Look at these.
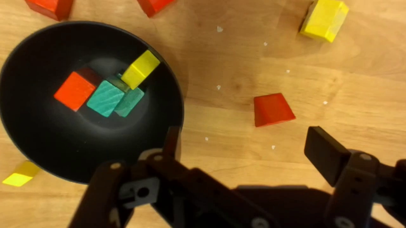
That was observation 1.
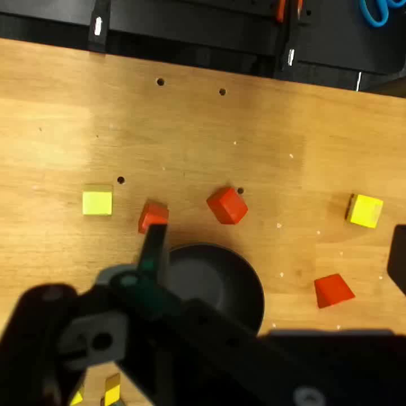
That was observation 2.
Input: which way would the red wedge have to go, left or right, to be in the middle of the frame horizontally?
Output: left
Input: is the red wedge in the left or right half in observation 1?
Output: right
